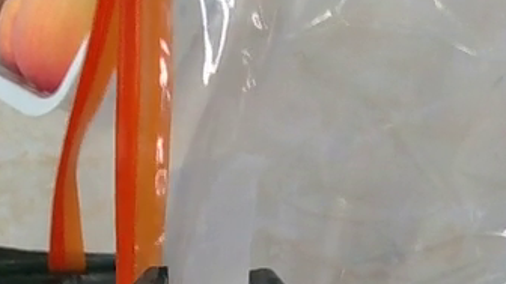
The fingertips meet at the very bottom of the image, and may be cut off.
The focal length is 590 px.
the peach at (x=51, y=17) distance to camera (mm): 298
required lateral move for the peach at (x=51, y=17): left
